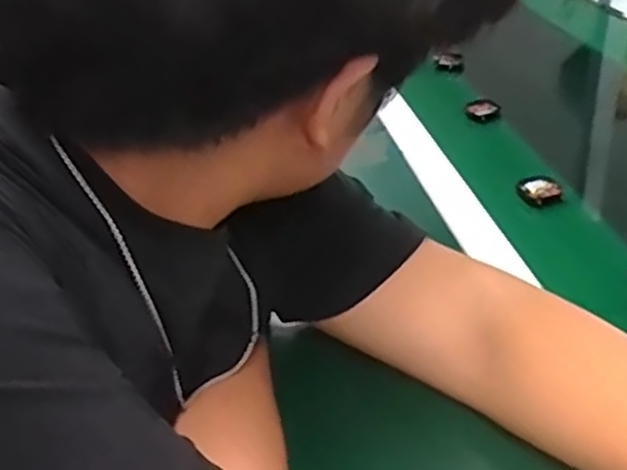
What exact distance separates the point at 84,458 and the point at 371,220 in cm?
28.4

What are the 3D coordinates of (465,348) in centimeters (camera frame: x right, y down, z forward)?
(10.0, 7.6, 47.4)

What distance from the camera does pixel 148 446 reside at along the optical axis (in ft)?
0.998

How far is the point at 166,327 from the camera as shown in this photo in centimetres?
40.2

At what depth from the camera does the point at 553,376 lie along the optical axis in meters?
0.451

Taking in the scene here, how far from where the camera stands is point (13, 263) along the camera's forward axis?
282mm

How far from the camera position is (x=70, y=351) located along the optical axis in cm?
28.4

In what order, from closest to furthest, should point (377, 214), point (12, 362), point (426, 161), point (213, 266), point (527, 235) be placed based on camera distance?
point (12, 362), point (213, 266), point (377, 214), point (527, 235), point (426, 161)

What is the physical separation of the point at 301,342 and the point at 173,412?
7.55 inches

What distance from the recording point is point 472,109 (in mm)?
880

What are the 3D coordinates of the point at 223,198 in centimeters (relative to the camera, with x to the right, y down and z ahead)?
(-5.0, -2.0, 39.6)

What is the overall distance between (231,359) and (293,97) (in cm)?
19.0

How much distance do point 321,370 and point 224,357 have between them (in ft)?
0.560

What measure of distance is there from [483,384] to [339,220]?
0.145m

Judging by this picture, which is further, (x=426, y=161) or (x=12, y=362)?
(x=426, y=161)

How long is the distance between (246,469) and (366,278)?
0.198m

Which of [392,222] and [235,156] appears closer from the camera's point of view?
[235,156]

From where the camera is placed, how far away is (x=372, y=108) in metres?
0.398

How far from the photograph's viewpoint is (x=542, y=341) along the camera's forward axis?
0.456m

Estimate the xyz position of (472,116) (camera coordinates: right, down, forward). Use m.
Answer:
(0.191, -0.141, 0.881)

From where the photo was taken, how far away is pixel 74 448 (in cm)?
28.3

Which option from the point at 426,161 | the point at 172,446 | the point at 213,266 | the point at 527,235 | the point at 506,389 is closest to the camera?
the point at 172,446

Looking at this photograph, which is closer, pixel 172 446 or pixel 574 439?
pixel 172 446
